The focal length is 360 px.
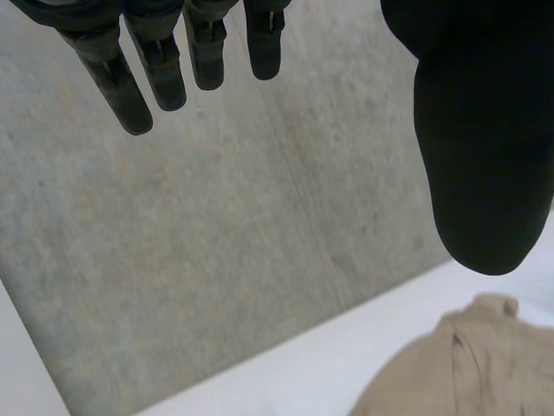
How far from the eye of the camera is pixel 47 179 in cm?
62.3

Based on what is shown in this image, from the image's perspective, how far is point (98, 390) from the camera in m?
0.663

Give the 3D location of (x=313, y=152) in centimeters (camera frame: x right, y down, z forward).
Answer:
(7.4, -11.3, 73.1)

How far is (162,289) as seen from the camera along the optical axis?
2.229 ft

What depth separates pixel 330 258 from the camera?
75.2cm

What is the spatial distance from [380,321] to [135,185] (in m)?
0.533

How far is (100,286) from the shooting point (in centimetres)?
65.4

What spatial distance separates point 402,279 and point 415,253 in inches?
2.51

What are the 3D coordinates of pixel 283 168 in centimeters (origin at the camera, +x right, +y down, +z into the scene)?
(1.3, -7.8, 71.9)

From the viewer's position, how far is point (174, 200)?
67.4 cm

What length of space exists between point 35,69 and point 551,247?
1.041m

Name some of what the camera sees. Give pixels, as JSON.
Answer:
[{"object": "shorts", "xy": [467, 375]}]

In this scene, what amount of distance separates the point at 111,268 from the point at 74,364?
19.2 cm

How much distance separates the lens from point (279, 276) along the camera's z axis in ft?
2.393

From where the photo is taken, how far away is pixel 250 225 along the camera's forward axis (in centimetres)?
71.0
